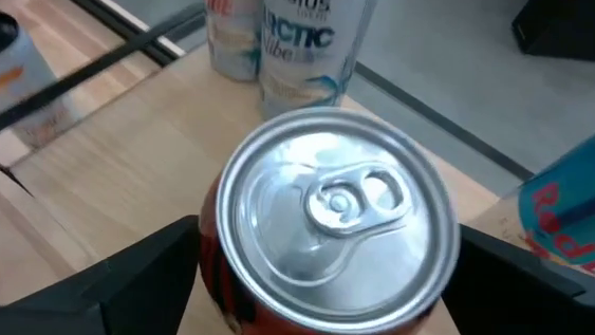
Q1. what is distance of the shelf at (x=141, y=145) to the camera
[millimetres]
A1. The depth is 218 mm.

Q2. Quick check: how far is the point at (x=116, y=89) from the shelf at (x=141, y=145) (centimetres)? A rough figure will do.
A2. Roughly 25 cm.

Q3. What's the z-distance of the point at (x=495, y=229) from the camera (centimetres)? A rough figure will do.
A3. 17 cm, roughly.

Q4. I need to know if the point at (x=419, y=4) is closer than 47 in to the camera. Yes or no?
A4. No.

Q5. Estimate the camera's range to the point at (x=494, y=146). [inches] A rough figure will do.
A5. That's 62 in.

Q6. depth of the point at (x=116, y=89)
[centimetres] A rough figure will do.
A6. Roughly 42 cm.

